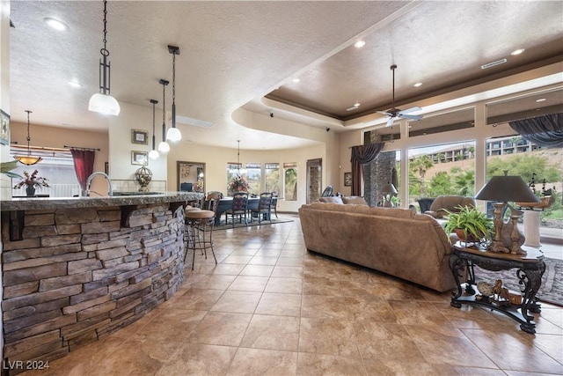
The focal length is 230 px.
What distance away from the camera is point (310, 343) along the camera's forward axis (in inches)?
68.2

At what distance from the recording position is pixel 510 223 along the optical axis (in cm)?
212

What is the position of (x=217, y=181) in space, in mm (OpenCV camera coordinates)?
(-2855, -276, 10102)

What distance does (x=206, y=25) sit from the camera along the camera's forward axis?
2494 mm

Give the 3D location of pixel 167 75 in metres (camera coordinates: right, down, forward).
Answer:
(-1.82, -1.80, 3.61)

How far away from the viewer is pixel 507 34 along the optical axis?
368cm

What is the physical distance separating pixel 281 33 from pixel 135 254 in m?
2.79

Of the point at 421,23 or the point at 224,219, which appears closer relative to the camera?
the point at 421,23

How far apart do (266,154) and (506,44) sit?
839 cm

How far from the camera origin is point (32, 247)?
149cm

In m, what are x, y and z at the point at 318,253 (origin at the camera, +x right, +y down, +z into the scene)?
(0.67, 1.17, 4.06)

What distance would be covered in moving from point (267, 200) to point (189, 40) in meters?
5.25

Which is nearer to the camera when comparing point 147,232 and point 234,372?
point 234,372

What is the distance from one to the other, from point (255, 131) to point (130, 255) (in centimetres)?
564

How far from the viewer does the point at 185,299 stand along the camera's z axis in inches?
95.3

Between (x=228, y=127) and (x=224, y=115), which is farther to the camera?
(x=228, y=127)

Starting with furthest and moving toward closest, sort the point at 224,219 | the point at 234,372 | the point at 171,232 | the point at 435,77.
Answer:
the point at 224,219 > the point at 435,77 > the point at 171,232 > the point at 234,372

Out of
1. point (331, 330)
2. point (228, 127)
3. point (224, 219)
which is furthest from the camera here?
point (224, 219)

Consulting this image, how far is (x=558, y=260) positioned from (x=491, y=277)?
1.90 metres

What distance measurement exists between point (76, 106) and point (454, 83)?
8.87m

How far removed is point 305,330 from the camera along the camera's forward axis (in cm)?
189

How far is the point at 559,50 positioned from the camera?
4.18 metres

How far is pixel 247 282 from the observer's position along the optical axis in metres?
2.87
